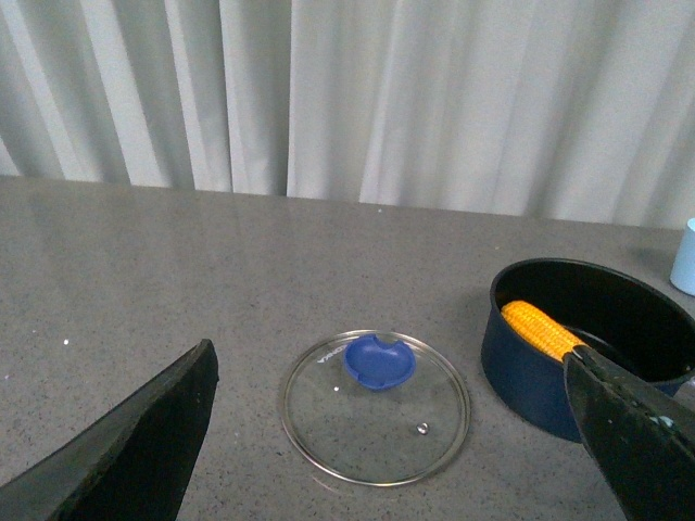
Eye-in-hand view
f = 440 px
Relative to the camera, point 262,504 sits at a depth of 30.8 centimetres.
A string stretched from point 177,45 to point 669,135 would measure 73.0 centimetres.
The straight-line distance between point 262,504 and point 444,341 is 24.0 centimetres.
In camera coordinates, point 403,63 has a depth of 61.3 centimetres.
